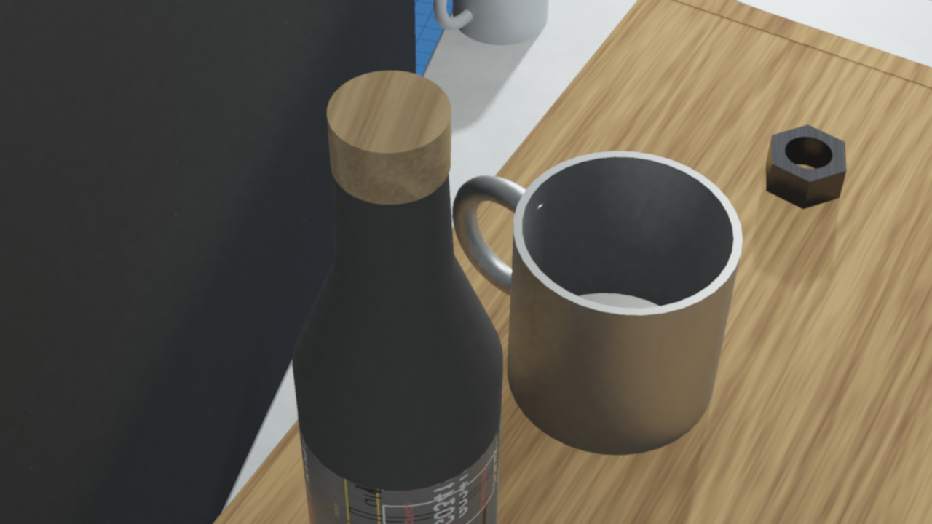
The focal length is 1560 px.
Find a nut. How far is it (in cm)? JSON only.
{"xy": [809, 153], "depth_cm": 69.6}
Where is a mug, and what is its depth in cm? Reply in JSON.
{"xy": [615, 259], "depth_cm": 62.7}
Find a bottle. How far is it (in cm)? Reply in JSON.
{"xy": [397, 327], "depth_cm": 40.7}
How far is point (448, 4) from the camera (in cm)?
230.5
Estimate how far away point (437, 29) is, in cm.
226.5
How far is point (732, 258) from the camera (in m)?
0.550
